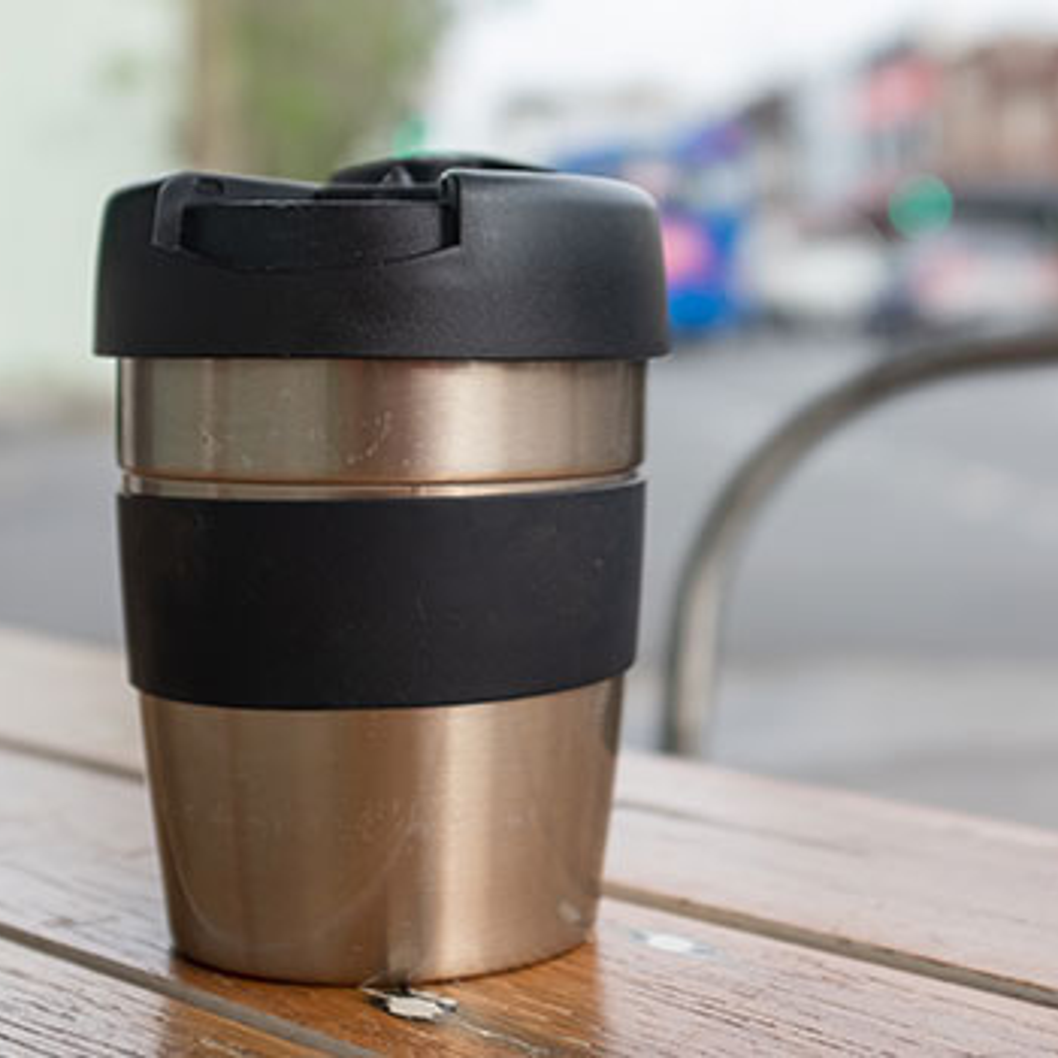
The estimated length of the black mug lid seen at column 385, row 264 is 3 inches.
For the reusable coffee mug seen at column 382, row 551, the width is 3 inches.
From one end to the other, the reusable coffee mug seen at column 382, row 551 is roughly 5 inches.
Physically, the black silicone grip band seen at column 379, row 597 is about 3 inches in length.
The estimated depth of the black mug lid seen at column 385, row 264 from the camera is 19 inches.
